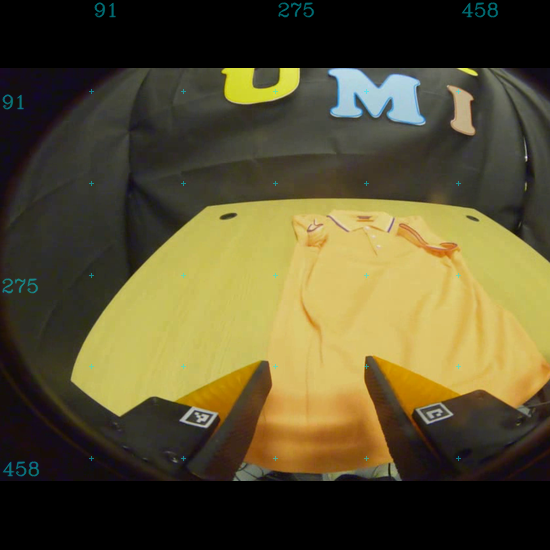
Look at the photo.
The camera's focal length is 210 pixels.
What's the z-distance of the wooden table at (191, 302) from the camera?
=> 0.324 m or so.
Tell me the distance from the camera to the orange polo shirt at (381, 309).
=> 0.254 m or so.
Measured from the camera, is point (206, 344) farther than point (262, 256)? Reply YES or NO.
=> NO.
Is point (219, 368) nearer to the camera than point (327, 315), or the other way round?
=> Point (219, 368).
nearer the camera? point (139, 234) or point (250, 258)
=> Point (250, 258).
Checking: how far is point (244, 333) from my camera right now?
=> Estimated at 0.263 m.
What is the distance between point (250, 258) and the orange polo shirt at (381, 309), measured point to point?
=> That's roughly 0.266 m.
